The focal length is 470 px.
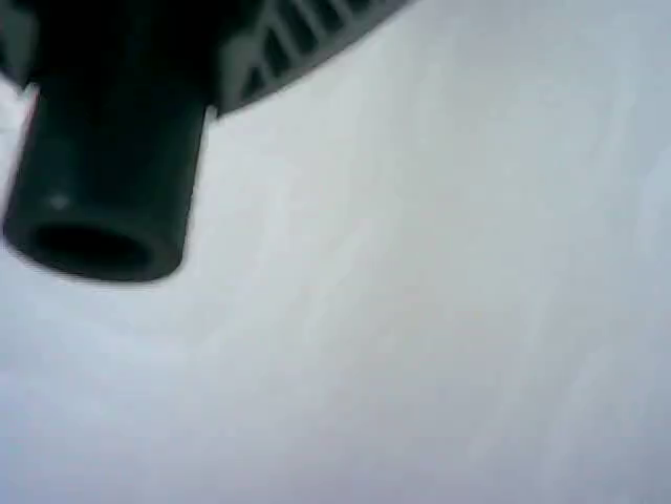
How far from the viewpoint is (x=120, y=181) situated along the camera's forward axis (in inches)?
2.79

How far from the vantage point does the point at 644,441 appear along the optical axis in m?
0.268

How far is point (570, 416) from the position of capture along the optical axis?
0.268 m

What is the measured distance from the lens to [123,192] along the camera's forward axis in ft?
0.233

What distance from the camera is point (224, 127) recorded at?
255mm

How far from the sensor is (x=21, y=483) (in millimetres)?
275

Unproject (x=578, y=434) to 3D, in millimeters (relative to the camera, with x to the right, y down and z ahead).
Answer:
(140, 107, 269)

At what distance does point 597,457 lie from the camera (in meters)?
0.270

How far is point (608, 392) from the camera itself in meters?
0.267

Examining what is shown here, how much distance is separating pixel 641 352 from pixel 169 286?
26.4 centimetres

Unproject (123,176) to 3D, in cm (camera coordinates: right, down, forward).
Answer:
(-3.1, -1.0, 7.1)

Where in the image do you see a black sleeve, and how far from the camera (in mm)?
(106, 177), 71 mm
